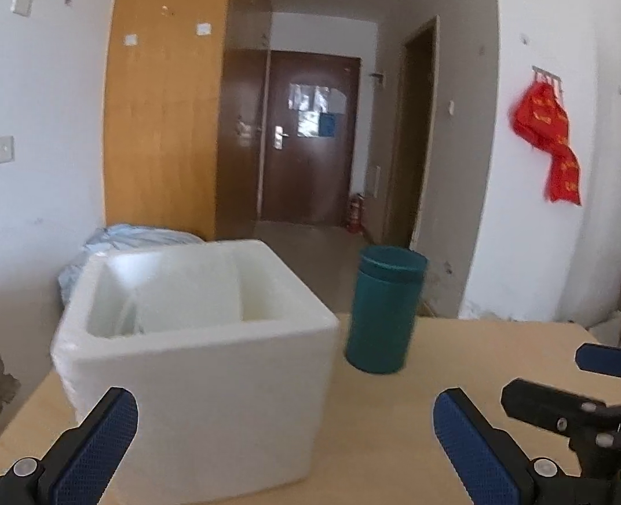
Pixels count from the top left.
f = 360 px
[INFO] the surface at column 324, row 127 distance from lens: 388 cm
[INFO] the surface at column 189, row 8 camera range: 131 cm
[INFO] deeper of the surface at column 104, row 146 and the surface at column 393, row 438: The surface at column 104, row 146
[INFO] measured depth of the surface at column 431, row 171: 222 cm
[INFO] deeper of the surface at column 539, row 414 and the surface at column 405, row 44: The surface at column 405, row 44
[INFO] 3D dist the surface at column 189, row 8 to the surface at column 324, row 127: 268 cm
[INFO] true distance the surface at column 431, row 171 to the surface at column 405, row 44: 129 cm
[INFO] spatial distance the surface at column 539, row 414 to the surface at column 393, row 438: 24 cm
